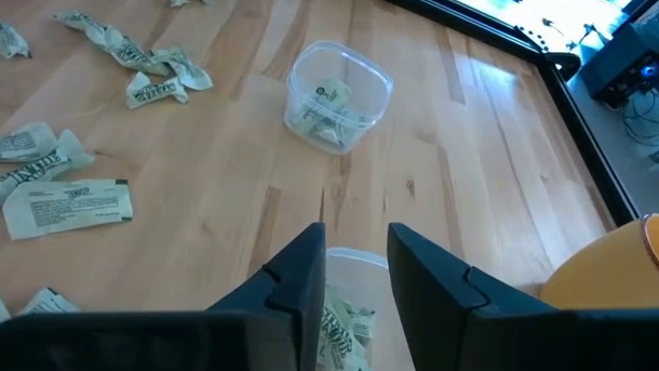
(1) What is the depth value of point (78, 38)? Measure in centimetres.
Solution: 29 centimetres
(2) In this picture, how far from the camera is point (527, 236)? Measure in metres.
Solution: 0.34 metres
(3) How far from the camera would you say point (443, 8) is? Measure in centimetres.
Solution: 56 centimetres
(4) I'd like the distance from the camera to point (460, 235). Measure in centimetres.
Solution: 31 centimetres
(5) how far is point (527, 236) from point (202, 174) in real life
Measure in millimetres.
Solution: 305 millimetres
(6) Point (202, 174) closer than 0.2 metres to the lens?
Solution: no
